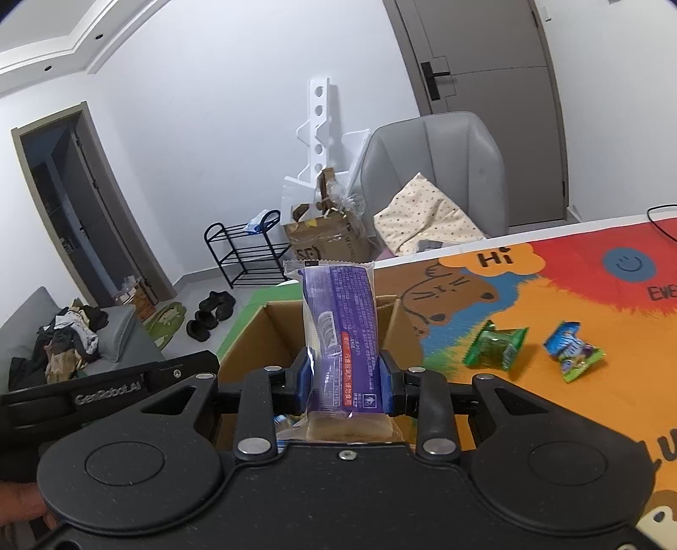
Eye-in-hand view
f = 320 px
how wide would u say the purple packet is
Close to 3.0 cm.
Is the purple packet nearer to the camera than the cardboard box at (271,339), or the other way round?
Going with the purple packet.
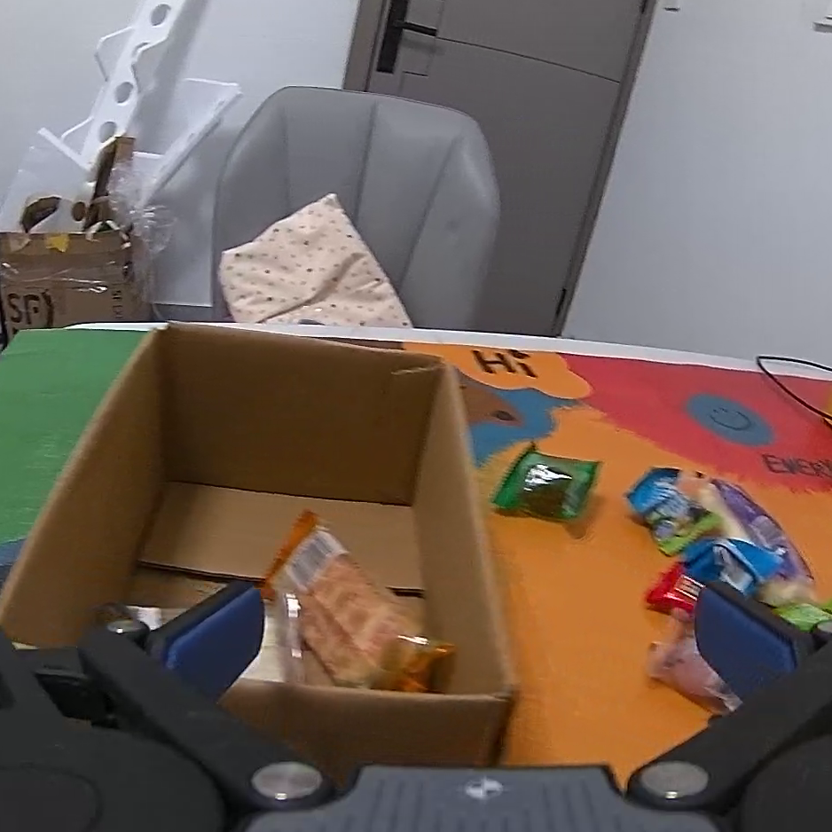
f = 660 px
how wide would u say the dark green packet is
Close to 5.2 cm.
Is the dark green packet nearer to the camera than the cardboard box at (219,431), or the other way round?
Going with the cardboard box.
